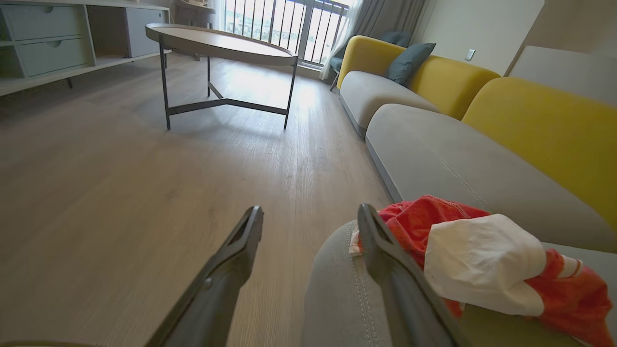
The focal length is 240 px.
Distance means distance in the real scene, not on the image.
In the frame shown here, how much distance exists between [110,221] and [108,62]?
134.3 cm

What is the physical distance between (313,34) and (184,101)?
2.498 m

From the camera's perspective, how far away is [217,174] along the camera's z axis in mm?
1047

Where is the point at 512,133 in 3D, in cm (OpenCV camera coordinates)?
(101.9, -19.7, 116.8)

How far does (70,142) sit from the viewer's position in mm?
1023

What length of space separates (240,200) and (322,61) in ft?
10.723

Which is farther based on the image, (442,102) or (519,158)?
(442,102)

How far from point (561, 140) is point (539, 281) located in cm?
107.9

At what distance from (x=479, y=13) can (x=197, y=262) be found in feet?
9.137

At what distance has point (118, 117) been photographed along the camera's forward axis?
130.4 centimetres

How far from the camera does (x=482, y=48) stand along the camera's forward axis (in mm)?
1898

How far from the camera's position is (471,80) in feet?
5.034

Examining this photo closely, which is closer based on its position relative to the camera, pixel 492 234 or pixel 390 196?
pixel 492 234

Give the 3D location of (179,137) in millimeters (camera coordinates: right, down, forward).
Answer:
(-673, -187, 1251)

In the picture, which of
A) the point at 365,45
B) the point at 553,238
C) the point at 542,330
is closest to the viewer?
the point at 542,330

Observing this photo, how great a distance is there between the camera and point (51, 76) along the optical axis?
1143 millimetres

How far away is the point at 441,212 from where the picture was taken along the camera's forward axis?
321mm

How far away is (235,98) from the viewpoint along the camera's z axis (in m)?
1.942

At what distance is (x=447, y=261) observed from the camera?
26.8 cm

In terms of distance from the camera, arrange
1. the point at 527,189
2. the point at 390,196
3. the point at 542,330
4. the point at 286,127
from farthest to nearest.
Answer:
the point at 286,127
the point at 390,196
the point at 527,189
the point at 542,330

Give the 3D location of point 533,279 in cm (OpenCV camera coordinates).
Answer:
(24.7, 11.6, 25.3)

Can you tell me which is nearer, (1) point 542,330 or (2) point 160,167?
(1) point 542,330

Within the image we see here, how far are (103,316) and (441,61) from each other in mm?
2395
